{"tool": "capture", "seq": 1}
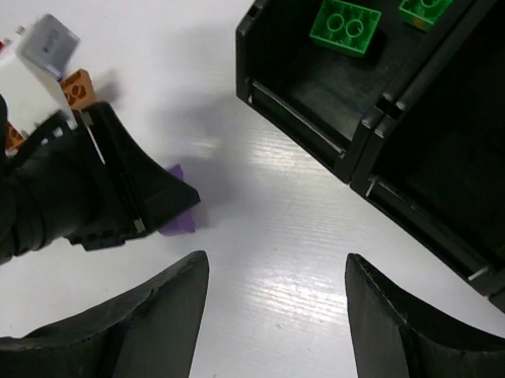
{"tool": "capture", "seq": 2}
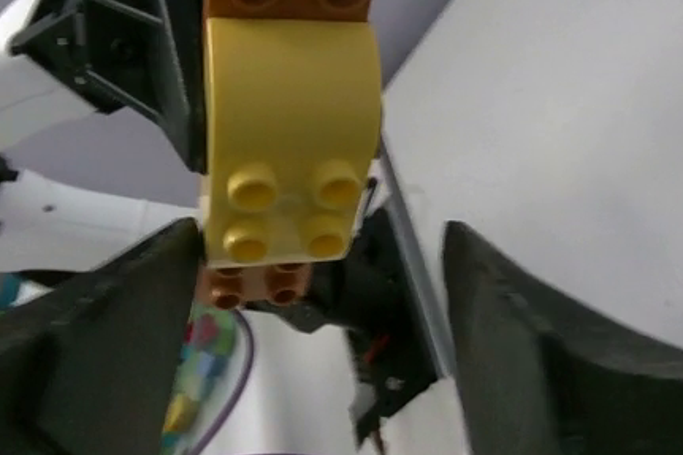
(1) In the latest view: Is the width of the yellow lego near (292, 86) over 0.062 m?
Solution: no
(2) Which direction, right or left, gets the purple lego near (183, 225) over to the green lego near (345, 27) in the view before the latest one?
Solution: right
